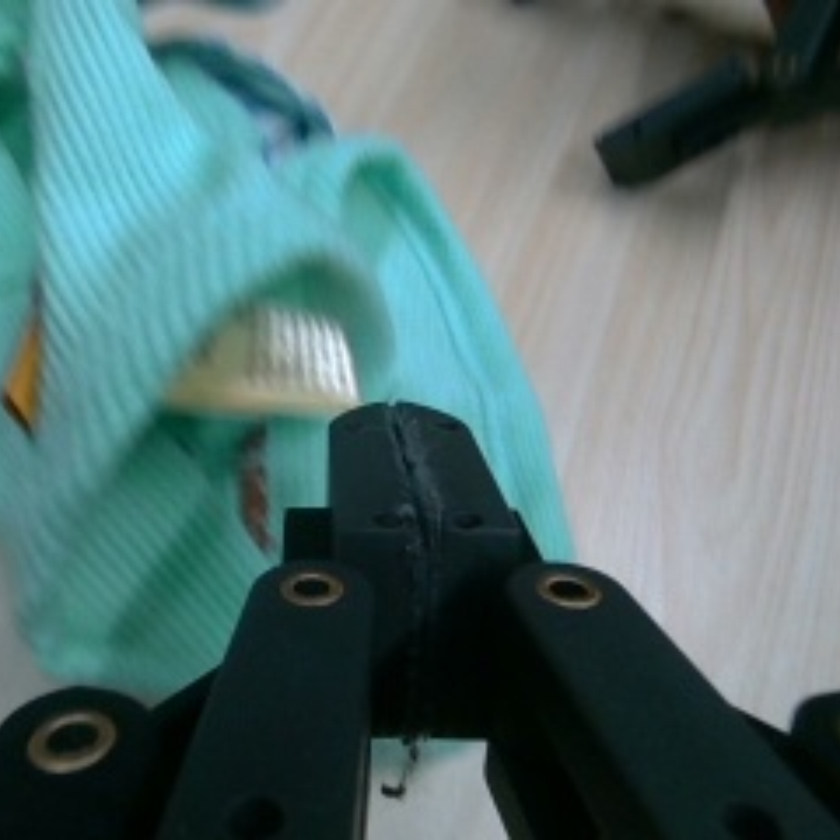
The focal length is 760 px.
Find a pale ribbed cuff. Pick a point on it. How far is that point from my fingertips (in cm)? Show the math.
Where the fingertips would meet: at (390, 470), depth ≈ 11.4 cm
Pale ribbed cuff: at (271, 362), depth ≈ 10.2 cm
Forward = object depth − fingertip depth = 10.2 − 11.4 = -1.2 cm
Right of the fingertips ≈ -1.7 cm
Down from the fingertips ≈ -1.5 cm
Straight-line distance = √(forward² + right² + down²) = √((-1.2)² + (-1.7)² + (-1.5)²) = 2.6 cm
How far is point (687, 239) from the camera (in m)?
0.22
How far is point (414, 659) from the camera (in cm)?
7.7
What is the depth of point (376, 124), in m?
0.23
